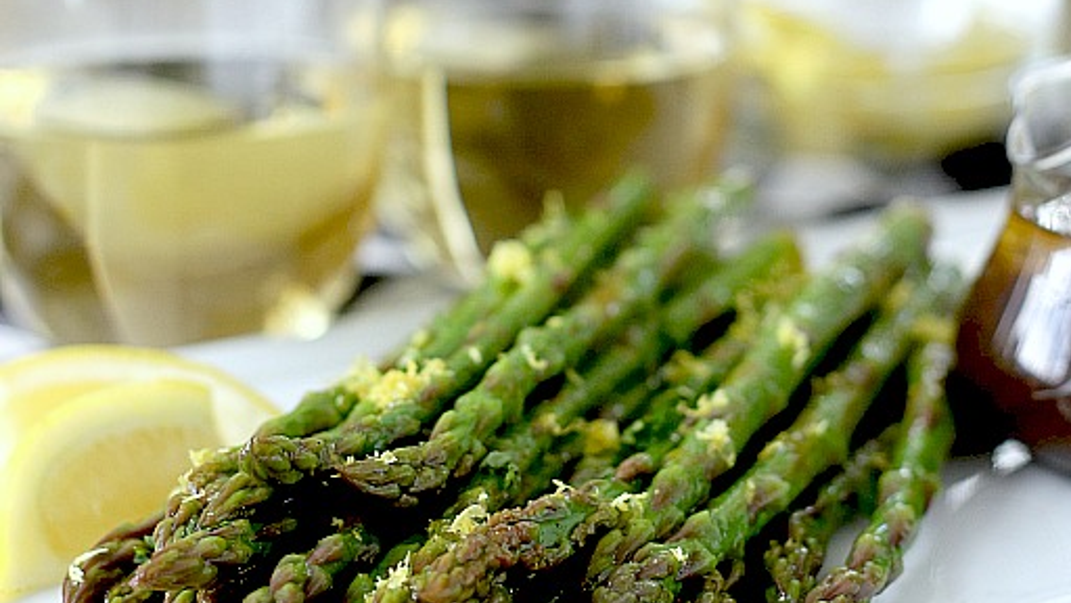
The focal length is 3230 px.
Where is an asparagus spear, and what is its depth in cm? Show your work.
Pixel: (469, 359)
Edges: (272, 480), (649, 195)
Apparent size = √((649 − 272)² + (480 − 195)²) = 473 px
Actual size ≈ 8.2 cm
Depth = focal length × actual size / apparent size = 3230 × 8.2 / 473 = 56.0 cm
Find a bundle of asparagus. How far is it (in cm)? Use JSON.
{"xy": [557, 478], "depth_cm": 54.8}
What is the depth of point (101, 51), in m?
0.685
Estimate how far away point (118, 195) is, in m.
0.664
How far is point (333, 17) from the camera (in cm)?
70.0
